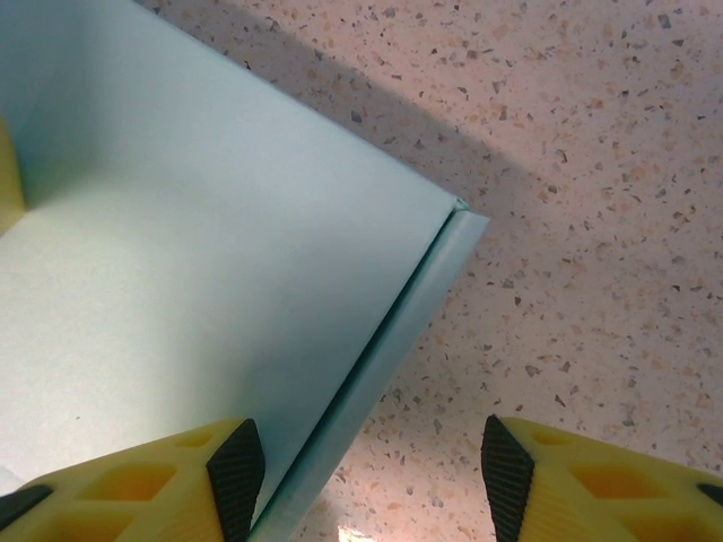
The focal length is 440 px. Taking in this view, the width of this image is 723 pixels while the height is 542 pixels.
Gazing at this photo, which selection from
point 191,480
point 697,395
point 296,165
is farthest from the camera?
point 697,395

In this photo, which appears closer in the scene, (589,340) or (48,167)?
(48,167)

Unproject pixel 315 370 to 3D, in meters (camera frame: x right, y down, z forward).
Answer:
(-0.010, 0.020, 0.093)

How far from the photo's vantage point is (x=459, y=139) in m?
0.135

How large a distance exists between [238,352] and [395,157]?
0.252 feet

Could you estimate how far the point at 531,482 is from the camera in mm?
68

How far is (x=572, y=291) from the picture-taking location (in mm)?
132

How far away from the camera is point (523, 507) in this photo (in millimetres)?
71

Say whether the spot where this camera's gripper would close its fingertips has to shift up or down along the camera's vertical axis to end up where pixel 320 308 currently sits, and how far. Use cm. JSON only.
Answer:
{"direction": "up", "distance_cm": 2.8}

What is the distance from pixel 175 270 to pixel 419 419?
82mm

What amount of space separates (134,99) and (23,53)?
0.028m

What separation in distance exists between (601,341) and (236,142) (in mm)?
115

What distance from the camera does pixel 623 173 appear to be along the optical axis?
0.434 feet

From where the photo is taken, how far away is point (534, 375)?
0.131m

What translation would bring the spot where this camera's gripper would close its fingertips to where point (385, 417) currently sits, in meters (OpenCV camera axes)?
(0.005, 0.008, 0.040)

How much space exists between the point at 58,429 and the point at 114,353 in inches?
0.79

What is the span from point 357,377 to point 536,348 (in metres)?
0.064

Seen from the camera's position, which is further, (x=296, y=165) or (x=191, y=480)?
(x=296, y=165)

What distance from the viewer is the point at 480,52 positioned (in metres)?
0.136

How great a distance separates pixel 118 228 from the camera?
0.092 metres

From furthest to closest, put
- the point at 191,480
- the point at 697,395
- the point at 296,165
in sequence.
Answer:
the point at 697,395 → the point at 296,165 → the point at 191,480

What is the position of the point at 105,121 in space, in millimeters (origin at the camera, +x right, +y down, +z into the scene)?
(-54, -33, 92)

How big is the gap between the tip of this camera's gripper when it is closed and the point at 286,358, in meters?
0.025

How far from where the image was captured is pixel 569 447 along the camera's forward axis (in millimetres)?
73

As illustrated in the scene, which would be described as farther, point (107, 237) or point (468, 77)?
point (468, 77)

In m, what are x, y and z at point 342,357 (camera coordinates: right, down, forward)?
(-0.004, 0.017, 0.093)

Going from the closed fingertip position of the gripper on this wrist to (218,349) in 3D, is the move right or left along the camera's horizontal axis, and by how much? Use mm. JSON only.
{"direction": "left", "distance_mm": 32}
